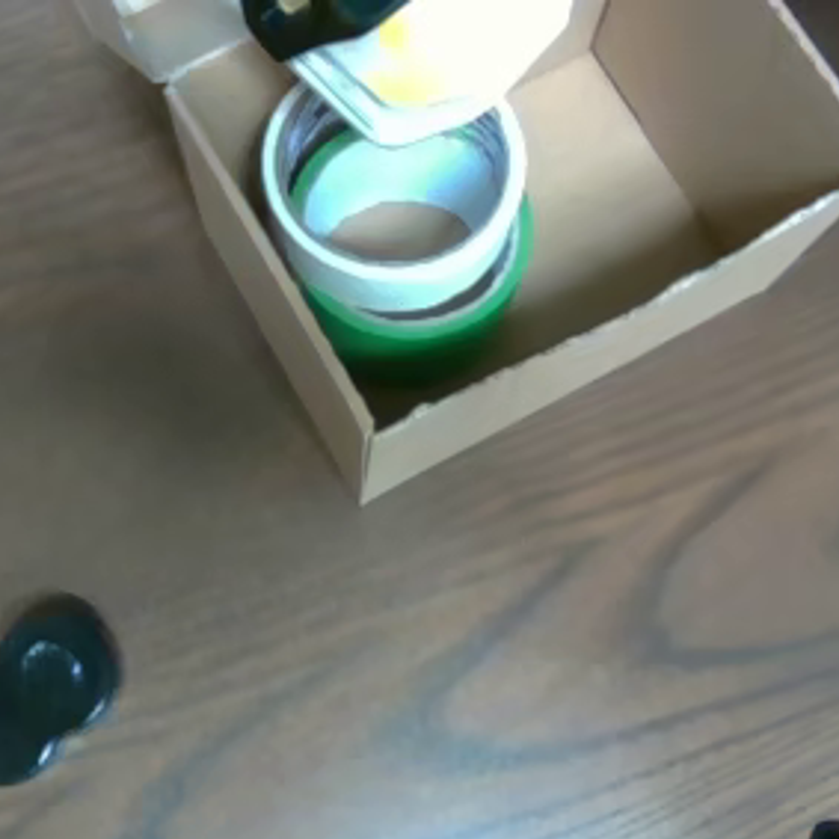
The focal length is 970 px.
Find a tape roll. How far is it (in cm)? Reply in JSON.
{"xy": [455, 173], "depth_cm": 36.3}
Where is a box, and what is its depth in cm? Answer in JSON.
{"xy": [710, 152], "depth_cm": 37.5}
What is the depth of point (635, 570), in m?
0.373
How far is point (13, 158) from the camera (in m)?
0.410
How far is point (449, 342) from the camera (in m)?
0.342
